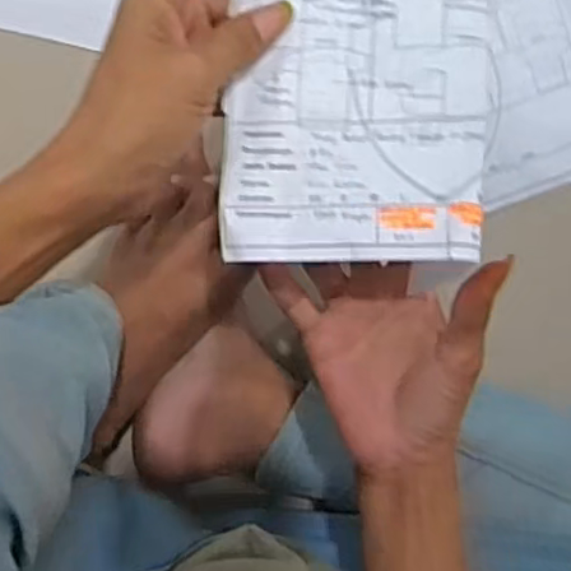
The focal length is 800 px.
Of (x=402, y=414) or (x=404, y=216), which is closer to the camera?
(x=404, y=216)

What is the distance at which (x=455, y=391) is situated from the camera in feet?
1.31

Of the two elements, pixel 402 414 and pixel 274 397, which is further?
pixel 274 397

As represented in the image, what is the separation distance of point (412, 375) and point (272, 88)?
0.16 m

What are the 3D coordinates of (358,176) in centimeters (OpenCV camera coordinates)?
(3.3, -4.9, 36.3)

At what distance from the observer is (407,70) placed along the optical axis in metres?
0.37

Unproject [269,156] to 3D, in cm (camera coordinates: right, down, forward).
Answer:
(-0.8, -6.0, 37.3)

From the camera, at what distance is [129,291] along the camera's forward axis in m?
0.51

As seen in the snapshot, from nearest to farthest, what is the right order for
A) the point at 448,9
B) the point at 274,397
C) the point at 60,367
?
the point at 60,367
the point at 448,9
the point at 274,397

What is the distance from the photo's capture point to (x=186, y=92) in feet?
1.12

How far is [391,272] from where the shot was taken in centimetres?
42.8

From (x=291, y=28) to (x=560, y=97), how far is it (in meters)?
0.28

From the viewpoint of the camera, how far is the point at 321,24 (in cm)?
38.1

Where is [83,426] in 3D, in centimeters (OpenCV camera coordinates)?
(-9.0, 6.3, 35.1)

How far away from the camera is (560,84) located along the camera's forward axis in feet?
1.90

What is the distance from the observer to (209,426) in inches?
21.24

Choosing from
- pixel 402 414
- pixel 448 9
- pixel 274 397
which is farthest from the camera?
pixel 274 397

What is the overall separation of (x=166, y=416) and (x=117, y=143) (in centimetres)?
24.4

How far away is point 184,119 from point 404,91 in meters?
0.10

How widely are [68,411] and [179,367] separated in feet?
0.65

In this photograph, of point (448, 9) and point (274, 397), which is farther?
point (274, 397)

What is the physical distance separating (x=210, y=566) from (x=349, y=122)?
0.784ft

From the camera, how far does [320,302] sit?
43.1 centimetres
